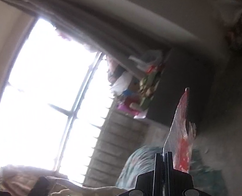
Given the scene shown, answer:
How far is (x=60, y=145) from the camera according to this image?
2.525 m

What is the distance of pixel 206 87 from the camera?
123.6 cm

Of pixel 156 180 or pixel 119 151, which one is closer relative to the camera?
pixel 156 180

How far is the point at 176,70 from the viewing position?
4.027 feet

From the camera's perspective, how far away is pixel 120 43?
148.6 centimetres

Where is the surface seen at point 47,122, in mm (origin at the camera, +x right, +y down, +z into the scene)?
(-1166, 339, 2593)

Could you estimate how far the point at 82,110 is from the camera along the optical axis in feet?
8.376

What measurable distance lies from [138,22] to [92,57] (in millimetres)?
1395

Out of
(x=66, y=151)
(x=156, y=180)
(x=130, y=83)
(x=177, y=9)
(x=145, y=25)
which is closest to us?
(x=156, y=180)

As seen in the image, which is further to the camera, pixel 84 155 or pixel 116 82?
pixel 84 155

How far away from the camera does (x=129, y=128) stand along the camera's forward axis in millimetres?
2570

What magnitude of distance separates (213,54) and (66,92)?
212.0 centimetres

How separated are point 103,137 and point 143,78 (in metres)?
1.396

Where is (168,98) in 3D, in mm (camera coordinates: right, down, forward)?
(324, -1, 1193)

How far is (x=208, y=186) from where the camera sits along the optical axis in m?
0.389

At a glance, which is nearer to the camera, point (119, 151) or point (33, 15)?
point (33, 15)

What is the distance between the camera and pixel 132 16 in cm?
130.6

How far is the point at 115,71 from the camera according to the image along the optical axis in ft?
5.978

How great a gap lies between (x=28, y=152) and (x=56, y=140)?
570mm

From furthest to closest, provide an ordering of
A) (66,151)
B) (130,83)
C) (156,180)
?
(66,151)
(130,83)
(156,180)

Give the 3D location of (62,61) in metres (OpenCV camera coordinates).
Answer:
(-0.928, -0.577, 2.654)

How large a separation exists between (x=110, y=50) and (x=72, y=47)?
141.9cm

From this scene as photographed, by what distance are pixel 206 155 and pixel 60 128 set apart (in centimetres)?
219.5
